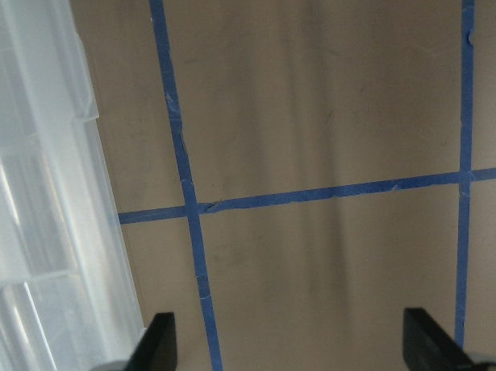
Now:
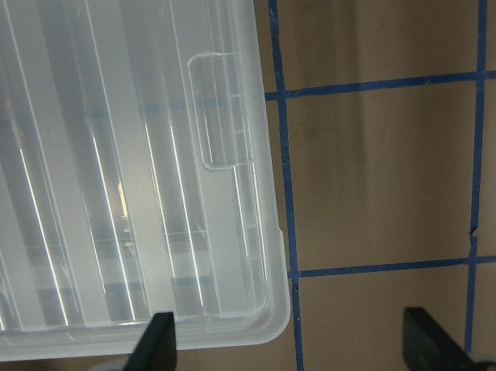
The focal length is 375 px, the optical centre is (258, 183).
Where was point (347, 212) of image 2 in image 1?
[293, 353]
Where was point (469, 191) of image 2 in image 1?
[451, 318]
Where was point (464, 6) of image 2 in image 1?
[442, 86]
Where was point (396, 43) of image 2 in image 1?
[350, 138]
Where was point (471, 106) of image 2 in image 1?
[453, 216]
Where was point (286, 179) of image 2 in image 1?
[208, 316]
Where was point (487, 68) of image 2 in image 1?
[474, 168]
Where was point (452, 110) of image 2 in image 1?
[428, 222]
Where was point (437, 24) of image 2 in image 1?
[406, 111]
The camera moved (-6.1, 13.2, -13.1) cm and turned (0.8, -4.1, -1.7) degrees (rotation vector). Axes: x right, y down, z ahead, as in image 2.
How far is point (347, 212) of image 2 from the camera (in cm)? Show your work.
In image 1: (293, 353)
Lens distortion: small
Without the rotation = (293, 353) rotated by (-0.8, 4.1, 1.7) degrees = (315, 362)
Shift in y = 362 − 212 = 150 px
Pixels from centre = 362 − 183 = 179 px
Depth = (focal length × move down − pixels from centre × move ahead) / shift = (375 × 13.2 − 179 × (-13.1)) / 150 = (4950 − (-2344.9)) / 150 = 7294.9 / 150 = 48.6 cm
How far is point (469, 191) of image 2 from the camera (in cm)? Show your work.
In image 1: (451, 318)
Lens distortion: small
Without the rotation = (451, 318) rotated by (-0.8, 4.1, 1.7) degrees = (483, 336)
Shift in y = 336 − 191 = 145 px
Pixels from centre = 336 − 183 = 153 px
Depth = (focal length × move down − pixels from centre × move ahead) / shift = (375 × 13.2 − 153 × (-13.1)) / 145 = (4950 − (-2004.3)) / 145 = 6954.3 / 145 = 48.0 cm
